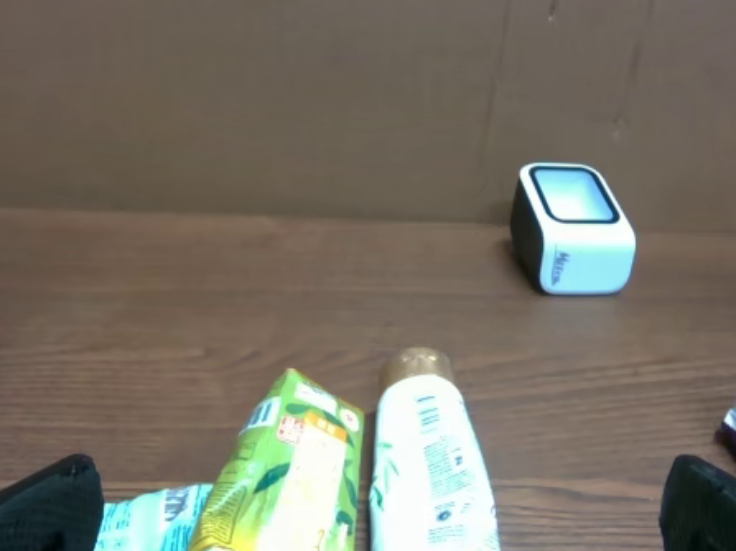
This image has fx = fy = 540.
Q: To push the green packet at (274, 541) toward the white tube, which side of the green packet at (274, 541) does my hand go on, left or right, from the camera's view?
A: Left.
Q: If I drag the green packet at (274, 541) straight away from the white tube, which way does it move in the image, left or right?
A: Left.
